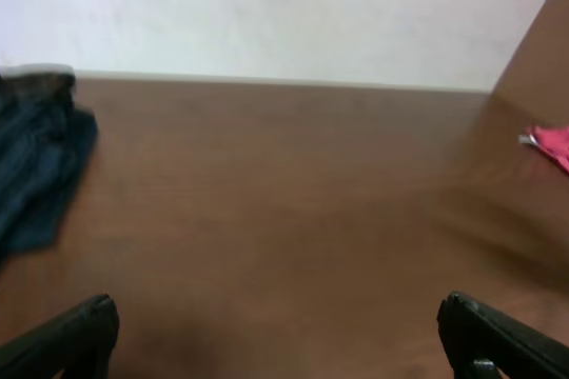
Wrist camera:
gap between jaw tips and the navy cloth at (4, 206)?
0.227 m

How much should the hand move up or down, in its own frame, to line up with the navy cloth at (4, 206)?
down 0.038 m

